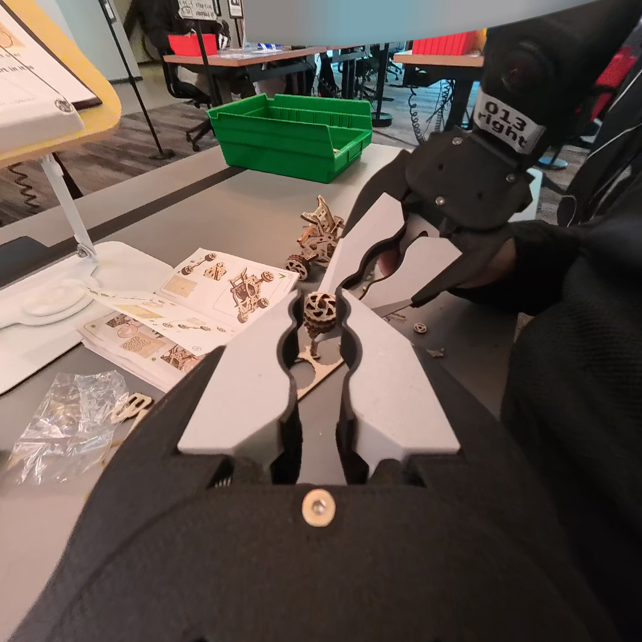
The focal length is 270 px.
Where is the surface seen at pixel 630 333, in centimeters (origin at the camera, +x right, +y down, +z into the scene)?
(15.6, 0.7, 13.6)

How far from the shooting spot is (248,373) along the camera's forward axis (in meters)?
0.083

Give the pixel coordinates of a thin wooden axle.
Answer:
(314, 344)

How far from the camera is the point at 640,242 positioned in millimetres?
150

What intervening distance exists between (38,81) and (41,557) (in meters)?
0.378

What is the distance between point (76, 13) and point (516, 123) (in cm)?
569.4

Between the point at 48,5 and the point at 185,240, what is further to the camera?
the point at 48,5

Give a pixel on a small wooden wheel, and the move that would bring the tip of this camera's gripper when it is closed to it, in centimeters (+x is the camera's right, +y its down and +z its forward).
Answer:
[319, 309], offset (-0.1, 0.9, -0.3)

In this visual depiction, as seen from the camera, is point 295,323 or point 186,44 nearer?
point 295,323

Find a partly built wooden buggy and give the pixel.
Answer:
[317, 240]

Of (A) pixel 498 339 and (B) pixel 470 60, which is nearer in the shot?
(A) pixel 498 339

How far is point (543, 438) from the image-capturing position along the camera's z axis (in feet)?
0.527

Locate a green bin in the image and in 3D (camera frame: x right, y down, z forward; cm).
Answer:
(291, 135), at (-5.5, -34.6, 50.2)

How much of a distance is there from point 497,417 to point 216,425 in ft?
0.803

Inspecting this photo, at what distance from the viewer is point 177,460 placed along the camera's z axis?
6.1 cm

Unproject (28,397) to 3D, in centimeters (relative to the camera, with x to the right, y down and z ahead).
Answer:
(-26.7, 7.0, 24.6)

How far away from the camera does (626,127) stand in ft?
2.664

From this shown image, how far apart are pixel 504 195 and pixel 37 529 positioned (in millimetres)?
367

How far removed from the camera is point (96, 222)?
455 mm

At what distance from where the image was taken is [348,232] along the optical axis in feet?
0.567

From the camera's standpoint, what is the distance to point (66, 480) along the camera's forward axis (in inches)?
7.82

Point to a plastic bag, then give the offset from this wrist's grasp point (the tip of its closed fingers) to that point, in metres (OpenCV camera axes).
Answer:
[69,423], offset (-0.210, 0.101, 0.073)
